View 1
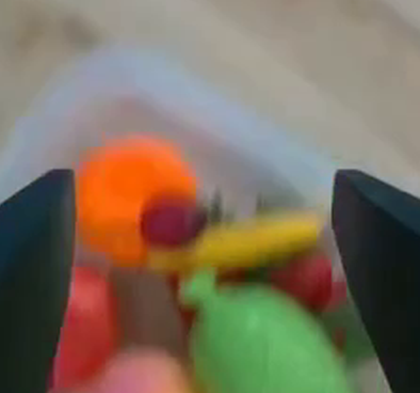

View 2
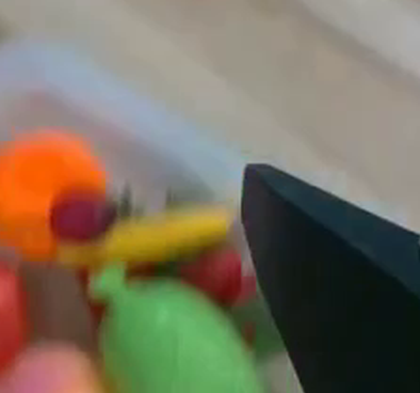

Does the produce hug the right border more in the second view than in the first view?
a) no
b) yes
a
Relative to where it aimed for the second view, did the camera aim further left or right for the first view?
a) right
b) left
b
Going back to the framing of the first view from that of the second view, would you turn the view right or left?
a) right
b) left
b
